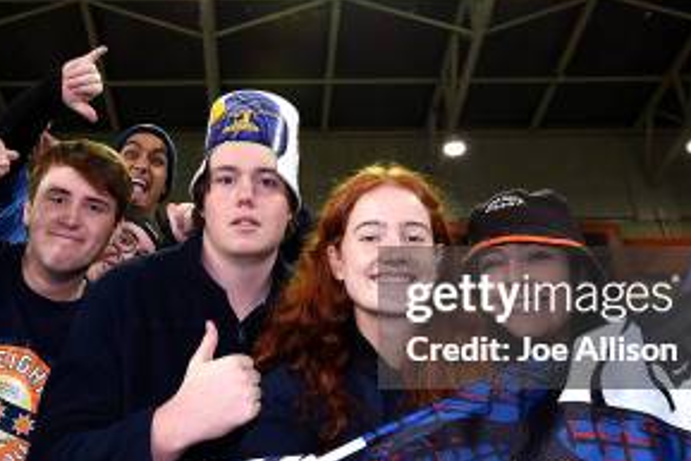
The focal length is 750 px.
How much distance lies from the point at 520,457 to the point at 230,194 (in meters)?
0.97

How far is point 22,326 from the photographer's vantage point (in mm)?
2260

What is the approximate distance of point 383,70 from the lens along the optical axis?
38.2ft

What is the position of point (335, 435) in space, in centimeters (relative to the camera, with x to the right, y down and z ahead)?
(-3, 44, 167)

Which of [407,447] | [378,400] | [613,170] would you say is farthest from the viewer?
[613,170]

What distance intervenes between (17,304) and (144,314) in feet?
2.16

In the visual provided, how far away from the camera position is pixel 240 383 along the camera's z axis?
58.3 inches

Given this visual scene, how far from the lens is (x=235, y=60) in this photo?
436 inches

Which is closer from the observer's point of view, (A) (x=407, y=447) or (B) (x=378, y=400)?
(A) (x=407, y=447)

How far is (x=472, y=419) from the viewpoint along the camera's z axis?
4.97 ft

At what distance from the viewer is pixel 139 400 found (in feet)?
5.93

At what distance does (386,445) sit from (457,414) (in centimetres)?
15

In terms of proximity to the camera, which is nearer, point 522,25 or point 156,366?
point 156,366

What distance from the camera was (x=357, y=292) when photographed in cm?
181

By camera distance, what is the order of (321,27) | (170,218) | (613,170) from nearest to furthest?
(170,218)
(321,27)
(613,170)

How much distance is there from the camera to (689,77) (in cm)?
1193

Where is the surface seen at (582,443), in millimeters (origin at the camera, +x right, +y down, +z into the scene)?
(422, 382, 1486)

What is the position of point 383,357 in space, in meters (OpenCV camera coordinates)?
(0.08, 0.29, 1.81)

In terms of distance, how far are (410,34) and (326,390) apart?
979cm

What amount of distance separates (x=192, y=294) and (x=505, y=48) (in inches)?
403

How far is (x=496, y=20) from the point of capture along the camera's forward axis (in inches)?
423

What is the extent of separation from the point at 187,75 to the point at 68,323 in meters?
9.57

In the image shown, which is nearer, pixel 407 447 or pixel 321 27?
pixel 407 447
